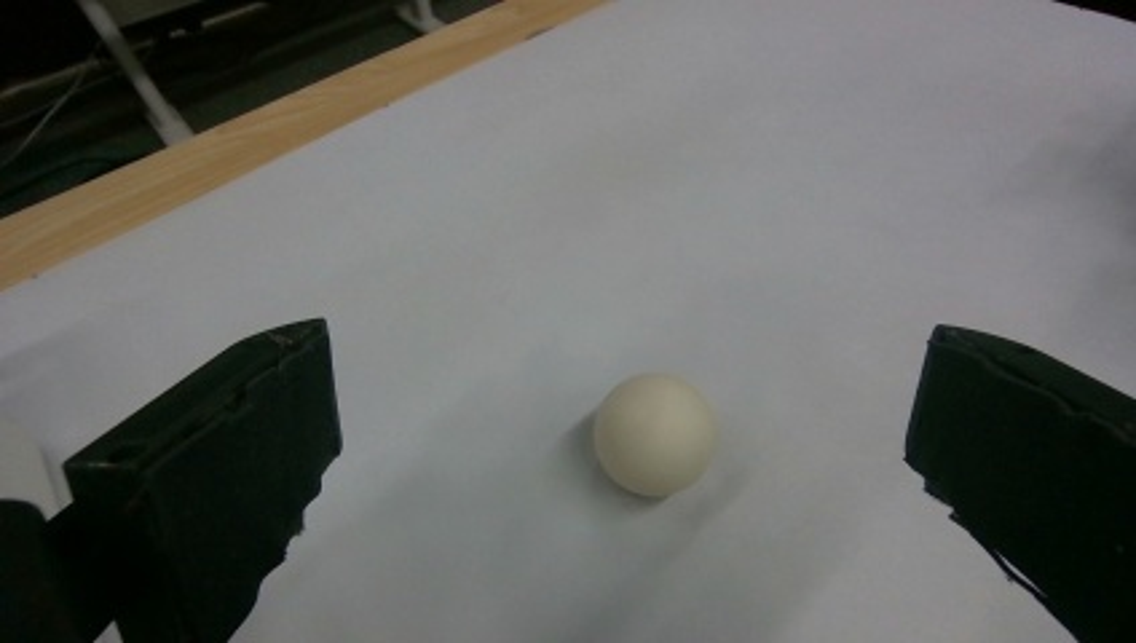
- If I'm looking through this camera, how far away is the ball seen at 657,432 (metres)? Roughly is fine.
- 0.18 metres.
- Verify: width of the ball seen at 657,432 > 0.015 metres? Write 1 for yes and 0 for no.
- 1
